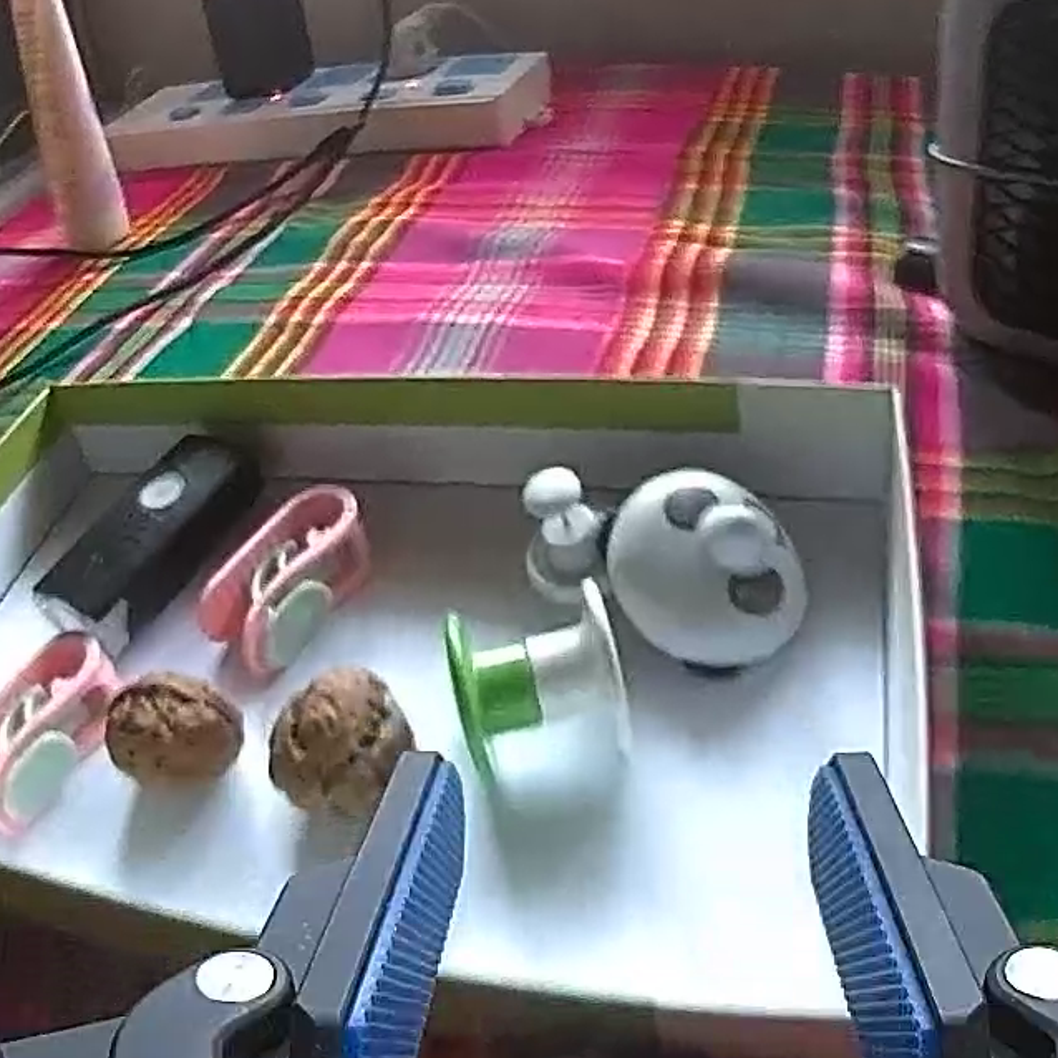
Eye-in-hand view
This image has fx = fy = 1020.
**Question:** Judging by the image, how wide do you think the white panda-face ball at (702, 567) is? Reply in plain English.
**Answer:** In reality, the white panda-face ball at (702, 567) is 0.045 meters wide.

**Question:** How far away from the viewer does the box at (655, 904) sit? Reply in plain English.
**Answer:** From the viewpoint of this photo, the box at (655, 904) is 0.176 meters away.

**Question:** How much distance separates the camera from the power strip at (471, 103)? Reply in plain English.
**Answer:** The power strip at (471, 103) sits 0.437 meters from the camera.

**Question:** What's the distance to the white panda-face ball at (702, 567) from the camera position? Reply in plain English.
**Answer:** Looking through the camera, the white panda-face ball at (702, 567) is about 0.211 meters away.

